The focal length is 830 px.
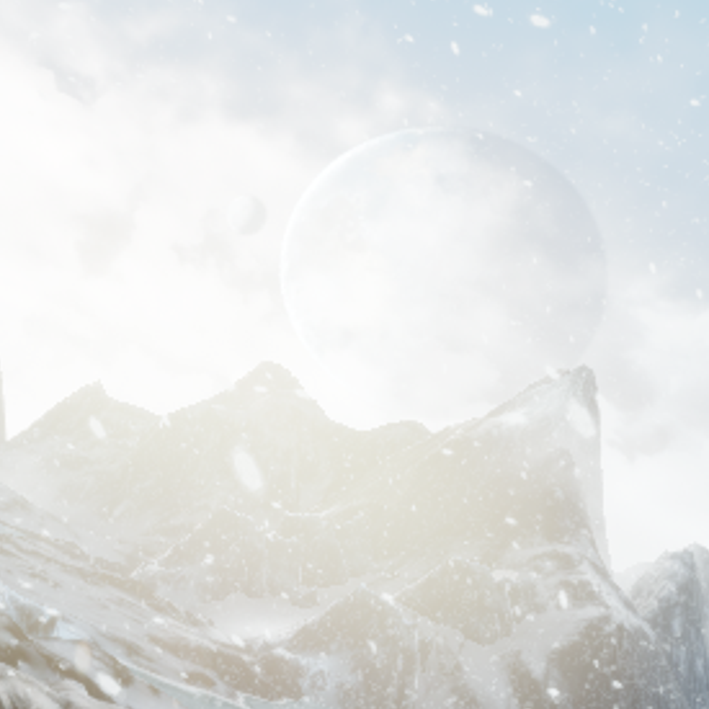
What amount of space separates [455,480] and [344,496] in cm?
948

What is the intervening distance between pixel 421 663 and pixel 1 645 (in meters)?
35.2

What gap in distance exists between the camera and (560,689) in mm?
48488

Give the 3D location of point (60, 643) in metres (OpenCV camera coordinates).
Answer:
(-7.05, 6.86, 18.79)

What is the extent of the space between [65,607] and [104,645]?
5.12 m

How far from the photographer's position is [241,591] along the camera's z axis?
54044 millimetres

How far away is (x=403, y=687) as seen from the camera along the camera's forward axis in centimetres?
4397

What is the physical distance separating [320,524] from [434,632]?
16.6m

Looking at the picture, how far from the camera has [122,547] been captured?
249ft

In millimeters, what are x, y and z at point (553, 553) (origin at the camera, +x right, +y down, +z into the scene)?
(12926, 13724, 61857)

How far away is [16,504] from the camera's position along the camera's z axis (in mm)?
70215

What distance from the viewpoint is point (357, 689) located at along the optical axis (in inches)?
1647

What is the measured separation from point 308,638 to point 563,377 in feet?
155

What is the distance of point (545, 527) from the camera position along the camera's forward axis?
65816 millimetres

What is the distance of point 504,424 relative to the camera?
79.3 meters

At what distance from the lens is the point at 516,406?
83.6 m

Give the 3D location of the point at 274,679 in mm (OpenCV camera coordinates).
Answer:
(-3693, 13710, 35334)
